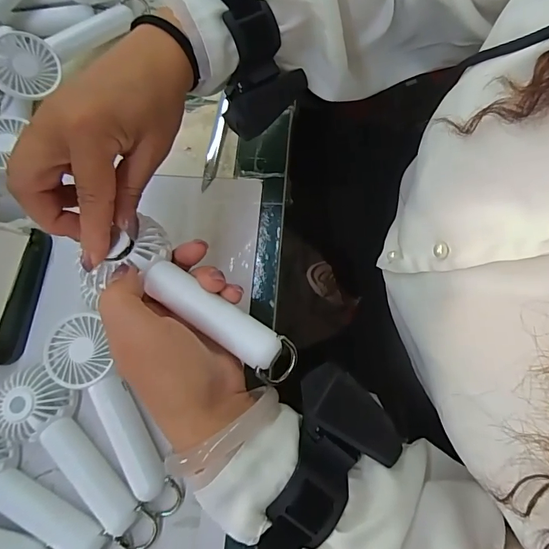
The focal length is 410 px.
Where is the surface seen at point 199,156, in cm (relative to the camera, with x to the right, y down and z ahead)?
(-7.2, -11.8, 39.5)

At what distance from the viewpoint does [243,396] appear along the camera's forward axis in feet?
0.851

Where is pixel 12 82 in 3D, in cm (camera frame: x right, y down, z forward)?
(-23.6, -17.7, 37.2)

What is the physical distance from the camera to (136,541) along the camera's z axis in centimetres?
34.1

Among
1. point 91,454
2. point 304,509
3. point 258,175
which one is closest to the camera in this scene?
point 304,509

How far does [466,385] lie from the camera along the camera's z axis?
7.75 inches

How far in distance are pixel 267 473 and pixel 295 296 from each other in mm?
867

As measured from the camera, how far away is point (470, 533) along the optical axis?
0.830 feet

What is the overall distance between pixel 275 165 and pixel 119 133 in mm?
178

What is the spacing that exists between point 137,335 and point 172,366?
0.081ft

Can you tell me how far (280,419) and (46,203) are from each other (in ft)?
0.595

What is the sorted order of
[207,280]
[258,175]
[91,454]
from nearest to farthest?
[207,280], [91,454], [258,175]

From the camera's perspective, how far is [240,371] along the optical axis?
266 mm

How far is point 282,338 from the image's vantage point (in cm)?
26.7

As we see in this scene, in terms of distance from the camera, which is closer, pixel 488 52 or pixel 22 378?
pixel 488 52

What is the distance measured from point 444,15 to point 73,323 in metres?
0.375

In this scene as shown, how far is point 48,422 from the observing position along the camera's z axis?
0.343m

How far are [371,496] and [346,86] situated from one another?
29.2 cm

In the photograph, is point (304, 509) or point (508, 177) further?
point (304, 509)

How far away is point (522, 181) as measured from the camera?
0.191 metres

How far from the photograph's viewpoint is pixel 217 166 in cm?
38.9

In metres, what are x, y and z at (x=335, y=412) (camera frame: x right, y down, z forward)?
(0.037, 0.078, 0.246)

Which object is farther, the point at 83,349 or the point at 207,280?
the point at 83,349
